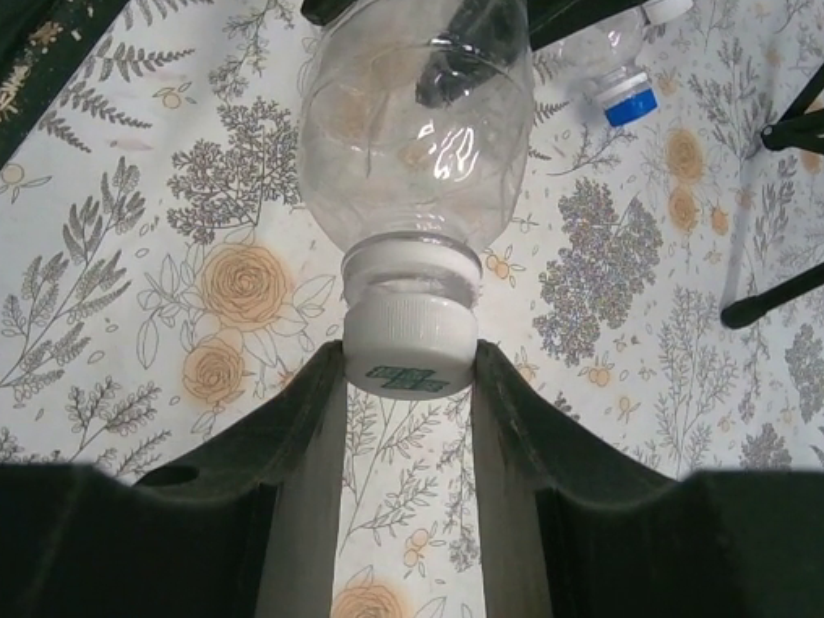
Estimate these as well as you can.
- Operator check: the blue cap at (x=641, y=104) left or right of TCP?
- Right
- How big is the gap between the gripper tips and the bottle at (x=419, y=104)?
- 5.7 centimeters
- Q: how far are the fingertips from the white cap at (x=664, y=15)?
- 38.9 centimeters
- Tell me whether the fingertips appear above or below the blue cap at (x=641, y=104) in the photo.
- Below
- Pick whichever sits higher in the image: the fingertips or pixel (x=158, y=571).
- The fingertips
